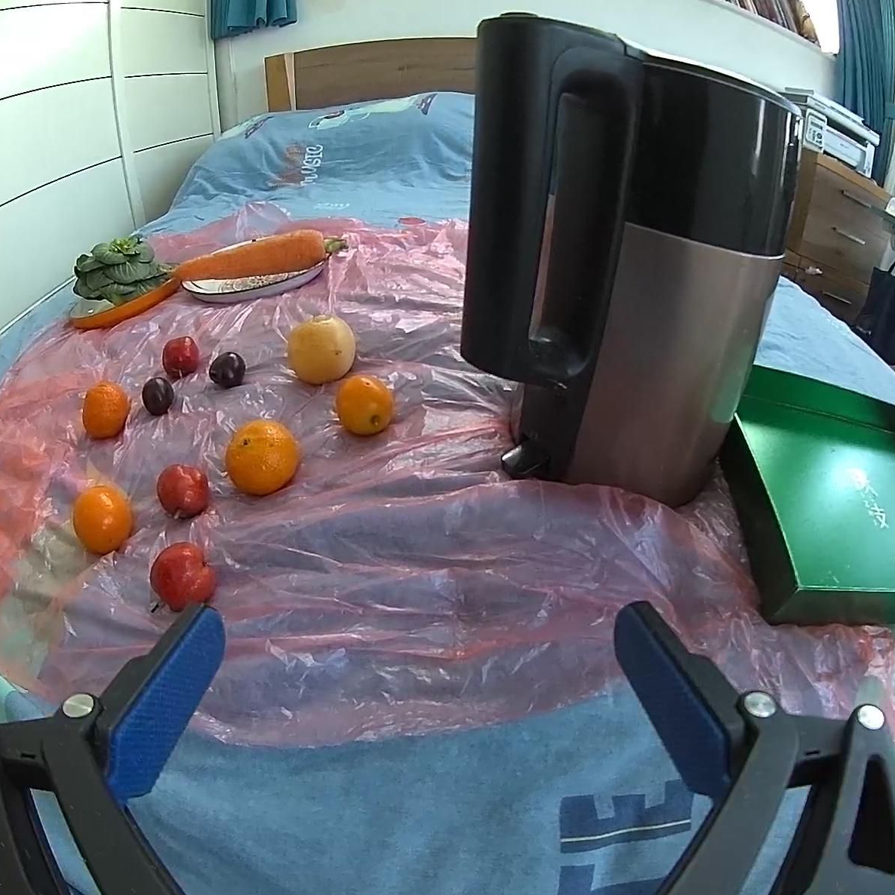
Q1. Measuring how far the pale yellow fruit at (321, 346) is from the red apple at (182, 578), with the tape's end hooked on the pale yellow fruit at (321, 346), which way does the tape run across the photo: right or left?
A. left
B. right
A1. A.

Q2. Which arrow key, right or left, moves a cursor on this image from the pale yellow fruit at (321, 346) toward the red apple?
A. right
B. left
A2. B.

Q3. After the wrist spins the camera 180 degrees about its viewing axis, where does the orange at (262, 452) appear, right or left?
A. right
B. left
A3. A.

